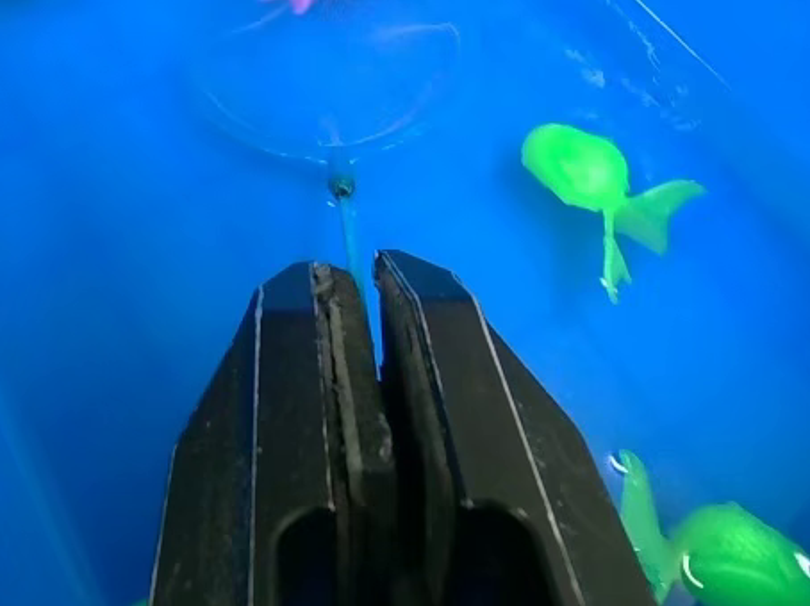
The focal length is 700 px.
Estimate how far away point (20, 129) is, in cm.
16.9
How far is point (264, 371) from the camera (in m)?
0.068
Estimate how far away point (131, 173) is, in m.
0.164
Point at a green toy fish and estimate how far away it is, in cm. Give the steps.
Pixel: (577, 163)
Opposite edges: (536, 128), (665, 252)
Span in the image = √((665 − 536)² + (252 − 128)²) = 179 px
Actual span ≈ 4.0 cm
Depth = focal length × actual span ÷ span in the image = 700 × 4.0 ÷ 179 = 15.6 cm
